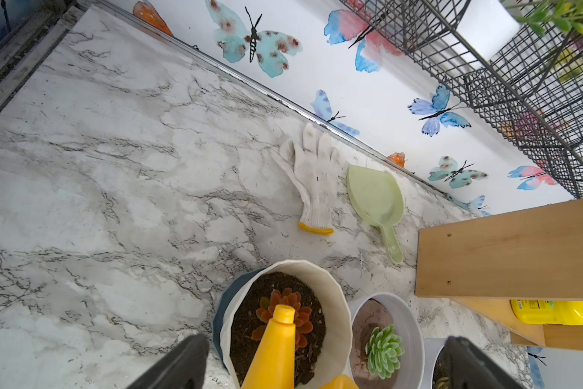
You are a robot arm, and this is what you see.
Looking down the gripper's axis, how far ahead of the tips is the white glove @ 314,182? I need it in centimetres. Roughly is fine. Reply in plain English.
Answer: Measured along the approach axis, the fingertips are short of the white glove @ 314,182 by 37 cm.
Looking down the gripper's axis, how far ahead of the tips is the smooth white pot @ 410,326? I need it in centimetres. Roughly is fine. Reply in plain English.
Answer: Measured along the approach axis, the fingertips are short of the smooth white pot @ 410,326 by 19 cm.
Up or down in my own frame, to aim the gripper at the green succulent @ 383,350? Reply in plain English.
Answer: In the gripper frame, the vertical direction toward the green succulent @ 383,350 is down.
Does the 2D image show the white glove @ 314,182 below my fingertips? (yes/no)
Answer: No.
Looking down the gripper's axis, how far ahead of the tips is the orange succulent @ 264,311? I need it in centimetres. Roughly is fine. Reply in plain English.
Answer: Measured along the approach axis, the fingertips are short of the orange succulent @ 264,311 by 13 cm.
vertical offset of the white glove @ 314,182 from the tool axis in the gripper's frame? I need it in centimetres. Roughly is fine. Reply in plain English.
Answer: The up/down move of the end effector in its own frame that lines it up with the white glove @ 314,182 is 9 cm down.
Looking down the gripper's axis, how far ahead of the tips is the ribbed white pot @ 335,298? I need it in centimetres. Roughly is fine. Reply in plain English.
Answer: Measured along the approach axis, the fingertips are short of the ribbed white pot @ 335,298 by 16 cm.
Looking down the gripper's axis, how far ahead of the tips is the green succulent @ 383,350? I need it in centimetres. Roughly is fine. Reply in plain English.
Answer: Measured along the approach axis, the fingertips are short of the green succulent @ 383,350 by 15 cm.
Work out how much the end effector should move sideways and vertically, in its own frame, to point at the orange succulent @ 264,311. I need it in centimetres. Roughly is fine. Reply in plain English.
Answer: Aligning the claw with the orange succulent @ 264,311 in the gripper frame takes 7 cm to the left and 13 cm down.
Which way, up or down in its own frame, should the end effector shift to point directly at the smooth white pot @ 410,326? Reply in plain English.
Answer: To aim directly at the smooth white pot @ 410,326, the end effector must shift, in its own frame, down.
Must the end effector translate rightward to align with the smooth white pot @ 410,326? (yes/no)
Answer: yes
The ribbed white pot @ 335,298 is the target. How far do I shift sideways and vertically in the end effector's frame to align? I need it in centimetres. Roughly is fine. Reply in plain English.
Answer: The alignment correction needed for the ribbed white pot @ 335,298 in the gripper's frame is 1 cm to the right and 15 cm down.
